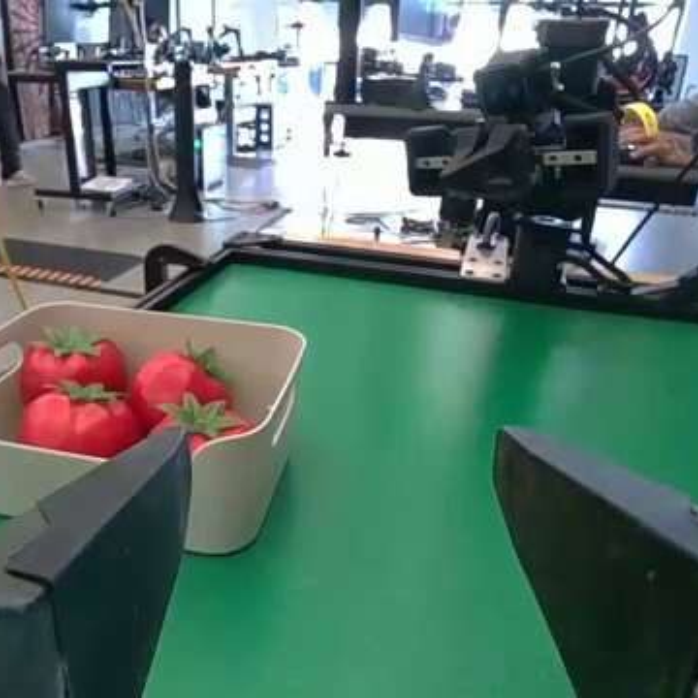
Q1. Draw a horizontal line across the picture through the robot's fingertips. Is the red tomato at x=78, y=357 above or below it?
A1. Above.

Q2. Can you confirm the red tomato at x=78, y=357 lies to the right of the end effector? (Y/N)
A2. N.

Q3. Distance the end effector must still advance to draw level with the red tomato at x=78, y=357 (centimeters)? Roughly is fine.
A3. 28 cm.

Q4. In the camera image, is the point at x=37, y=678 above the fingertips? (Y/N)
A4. N.

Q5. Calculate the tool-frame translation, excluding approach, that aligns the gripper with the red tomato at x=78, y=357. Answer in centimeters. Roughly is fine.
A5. 15 cm left, then 8 cm down.

